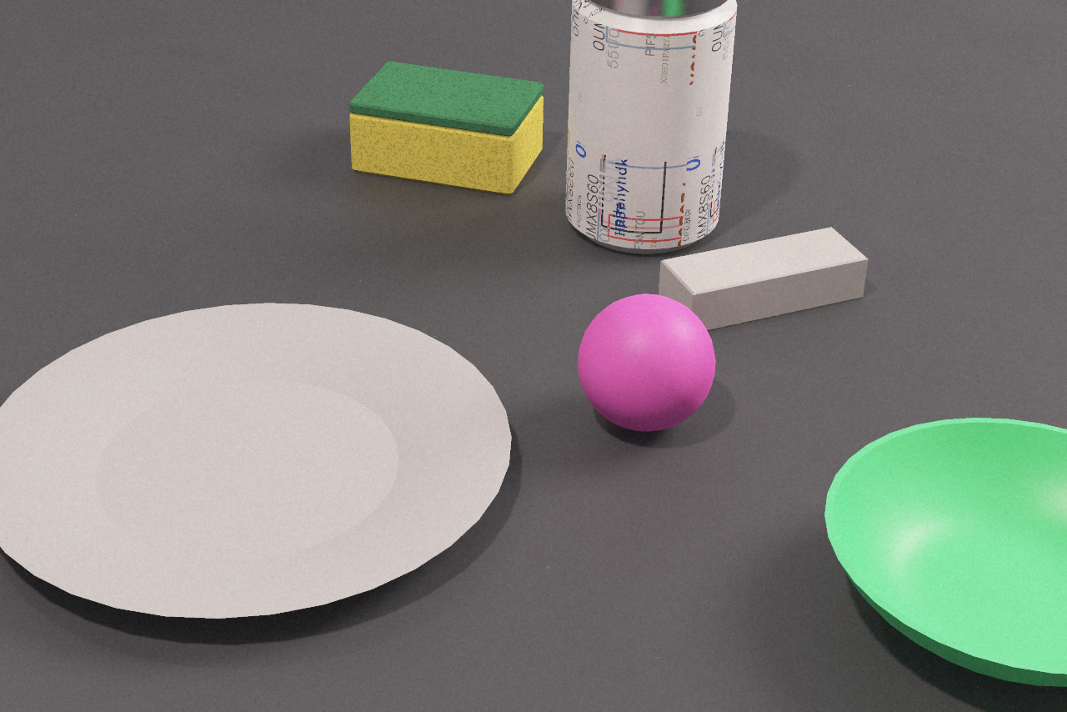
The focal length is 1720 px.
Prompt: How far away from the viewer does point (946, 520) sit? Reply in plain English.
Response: Point (946, 520) appears at a camera distance of 66.2 cm.

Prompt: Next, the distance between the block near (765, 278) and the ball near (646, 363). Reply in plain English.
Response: The straight-line distance between the block near (765, 278) and the ball near (646, 363) is 12.4 cm.

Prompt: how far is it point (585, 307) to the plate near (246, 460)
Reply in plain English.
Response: The direct distance between point (585, 307) and the plate near (246, 460) works out to 19.0 cm.

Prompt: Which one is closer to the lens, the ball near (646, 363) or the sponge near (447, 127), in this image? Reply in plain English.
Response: The nearer to the camera, of the ball near (646, 363) and the sponge near (447, 127), is the ball.

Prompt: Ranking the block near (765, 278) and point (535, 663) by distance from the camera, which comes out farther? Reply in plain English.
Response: In terms of distance to the camera, between the block near (765, 278) and point (535, 663) the larger belongs to the block near (765, 278).

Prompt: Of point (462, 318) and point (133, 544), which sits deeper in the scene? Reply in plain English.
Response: Measured from the camera, the farther of point (462, 318) and point (133, 544) is point (462, 318).

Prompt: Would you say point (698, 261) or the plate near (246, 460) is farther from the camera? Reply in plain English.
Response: Between the plate near (246, 460) and point (698, 261), the one that lies farther from the camera is point (698, 261).

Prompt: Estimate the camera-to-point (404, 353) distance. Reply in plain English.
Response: Point (404, 353) sits 74.2 cm from the camera.

